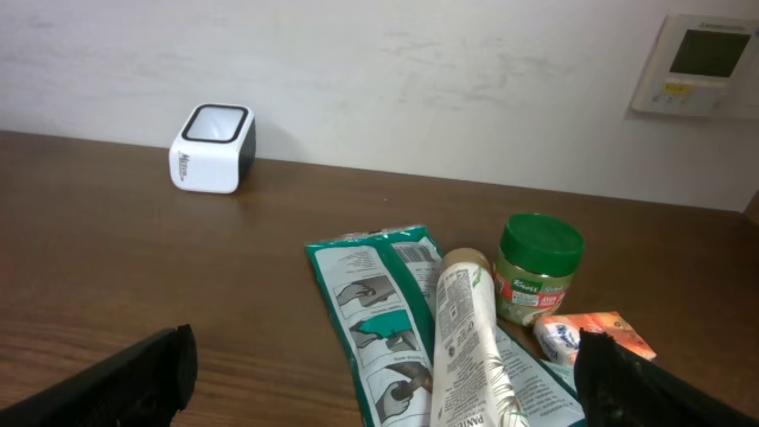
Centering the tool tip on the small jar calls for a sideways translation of 13.3 cm to the right.
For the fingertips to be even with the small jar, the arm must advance 20.4 cm.
